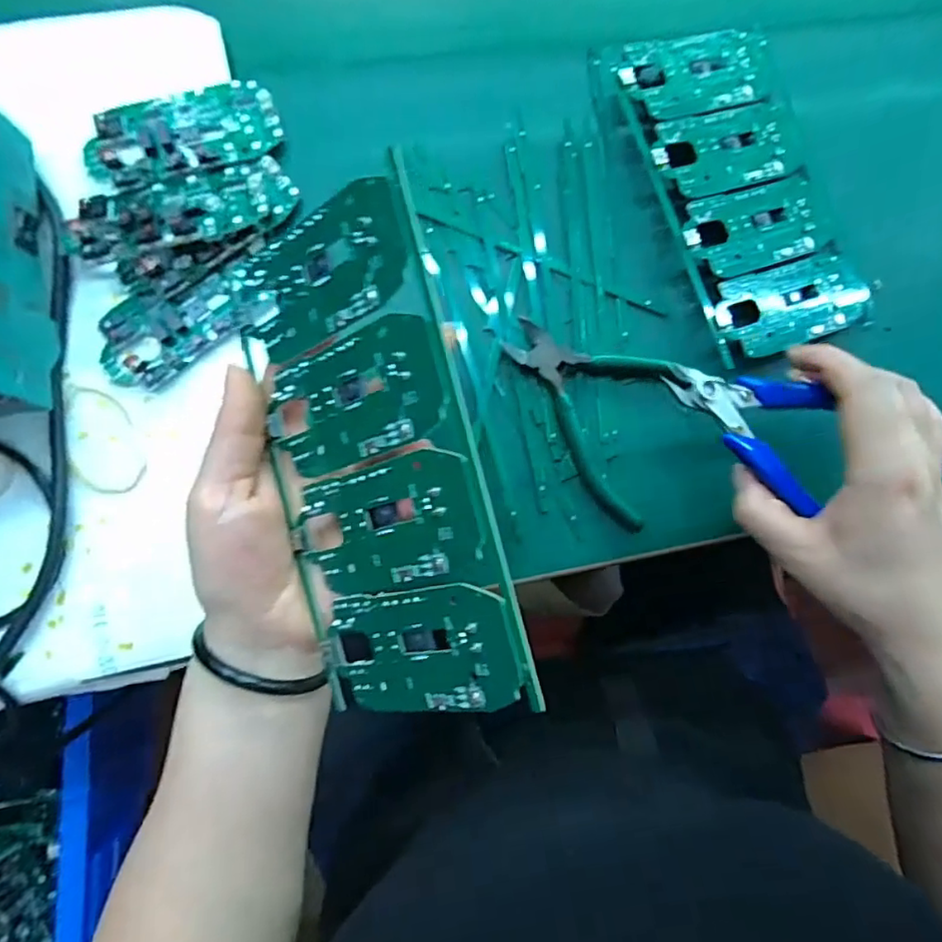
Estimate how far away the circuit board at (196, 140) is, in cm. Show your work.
Edges: (83, 158), (278, 112)
Physical size parallel to the image plane: about 10.3 cm
Apparent size = sqrt((278 - 83)^2 + (158 - 112)^2) = 200 px
Focal length: about 610 px
Depth = focal length * physical size / apparent size = 610 * 10.3 / 200 = 31.4 cm
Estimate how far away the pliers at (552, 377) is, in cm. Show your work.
Edges: (523, 333), (679, 380)
Physical size parallel to the image plane: about 8.9 cm
Apparent size = sqrt((679 - 523)^2 + (380 - 333)^2) = 163 px
Depth = focal length * physical size / apparent size = 610 * 8.9 / 163 = 33.3 cm
